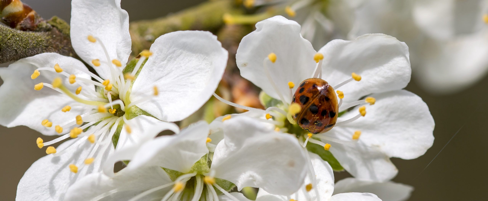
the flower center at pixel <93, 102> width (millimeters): 14
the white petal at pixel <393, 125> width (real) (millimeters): 7
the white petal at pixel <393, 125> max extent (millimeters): 11
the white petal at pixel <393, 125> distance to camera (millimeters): 47
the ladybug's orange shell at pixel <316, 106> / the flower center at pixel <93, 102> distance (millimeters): 22
